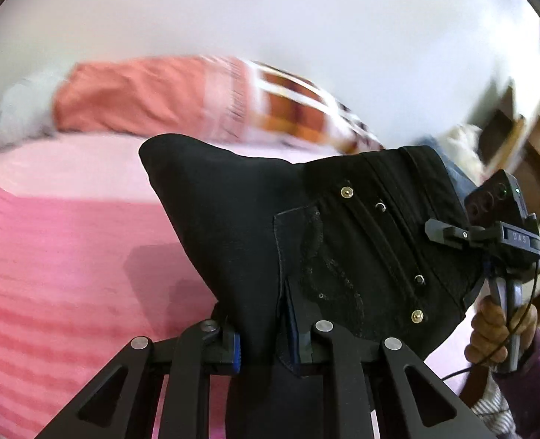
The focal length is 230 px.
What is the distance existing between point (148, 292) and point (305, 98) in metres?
0.463

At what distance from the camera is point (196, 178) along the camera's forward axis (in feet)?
0.360

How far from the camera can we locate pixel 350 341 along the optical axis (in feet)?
0.218

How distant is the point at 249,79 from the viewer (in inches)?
14.50

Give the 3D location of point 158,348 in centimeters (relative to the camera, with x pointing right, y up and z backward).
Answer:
(-4.0, -4.7, -6.6)

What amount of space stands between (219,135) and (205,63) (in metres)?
0.154

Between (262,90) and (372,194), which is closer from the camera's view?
(372,194)

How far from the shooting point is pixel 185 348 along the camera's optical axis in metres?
0.063

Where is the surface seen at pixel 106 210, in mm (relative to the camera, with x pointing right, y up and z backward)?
(-186, 11, -212)

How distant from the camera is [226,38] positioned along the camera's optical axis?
0.367 meters

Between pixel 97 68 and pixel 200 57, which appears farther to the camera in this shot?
pixel 200 57

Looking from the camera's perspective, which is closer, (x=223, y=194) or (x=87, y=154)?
(x=223, y=194)

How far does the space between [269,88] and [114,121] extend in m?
0.287

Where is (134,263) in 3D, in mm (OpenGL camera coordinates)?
(-133, -43, -192)

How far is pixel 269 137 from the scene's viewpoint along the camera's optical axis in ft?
1.418

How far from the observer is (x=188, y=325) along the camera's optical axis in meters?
0.179

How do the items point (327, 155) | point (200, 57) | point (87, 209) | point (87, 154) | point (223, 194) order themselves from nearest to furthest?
1. point (223, 194)
2. point (87, 209)
3. point (87, 154)
4. point (200, 57)
5. point (327, 155)

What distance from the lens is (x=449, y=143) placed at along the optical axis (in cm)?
85.5

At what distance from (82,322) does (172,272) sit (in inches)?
4.16

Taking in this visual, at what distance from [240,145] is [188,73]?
0.566ft

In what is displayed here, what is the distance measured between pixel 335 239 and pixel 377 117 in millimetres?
761

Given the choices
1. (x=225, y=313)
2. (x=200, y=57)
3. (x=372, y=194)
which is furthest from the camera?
(x=200, y=57)

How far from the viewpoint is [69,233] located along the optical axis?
0.560 ft
